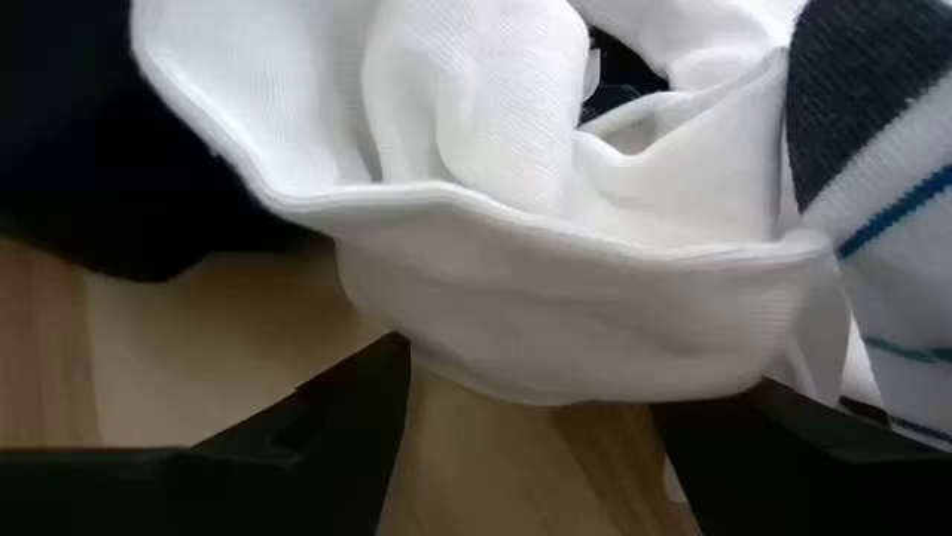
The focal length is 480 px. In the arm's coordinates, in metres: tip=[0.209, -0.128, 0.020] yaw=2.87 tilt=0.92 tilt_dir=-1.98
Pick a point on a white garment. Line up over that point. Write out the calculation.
White garment: pixel (580, 268)
Going straight down, the gripper lands at: (524, 356)
Offset right in the picture ≈ -0.006 m, after correcting for the viewing angle (in raw pixels, the point is right of the landing spot)
Offset up in the picture ≈ -0.008 m, after correcting for the viewing angle (in raw pixels, the point is above the landing spot)
Picture right, in the arm's axes = (cos(yaw), sin(yaw)) = (cos(2.87), sin(2.87)) = (-0.963, 0.268)
Picture up, in the arm's axes = (-sin(yaw), cos(yaw)) = (-0.268, -0.963)
Move = offset right × picture right + offset up × picture up = -0.006 × (-0.963, 0.268) + (-0.008) × (-0.268, -0.963) = (0.008, 0.006) m
New position = tip + move = (0.209, -0.128) + (0.008, 0.006) = (0.217, -0.122) m
Distance to move = √(0.008² + 0.006²) = 0.010 m
Lined up before moving (within 0.02 m)? 0.010 < 0.02, so yes
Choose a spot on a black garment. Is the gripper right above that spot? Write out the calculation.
Black garment: pixel (121, 195)
Going straight down, the gripper lands at: (524, 356)
Offset right in the picture ≈ -0.080 m
Offset up in the picture ≈ 0.016 m
Picture right, in the arm's axes = (cos(yaw), sin(yaw)) = (cos(2.87), sin(2.87)) = (-0.963, 0.268)
Picture up, in the arm's axes = (-sin(yaw), cos(yaw)) = (-0.268, -0.963)
Move = offset right × picture right + offset up × picture up = -0.080 × (-0.963, 0.268) + 0.016 × (-0.268, -0.963) = (0.073, -0.037) m
New position = tip + move = (0.209, -0.128) + (0.073, -0.037) = (0.282, -0.165) m
Distance to move = √(0.073² + (-0.037)²) = 0.082 m
Lined up (within 0.02 m)? 0.082 ≥ 0.02, so no
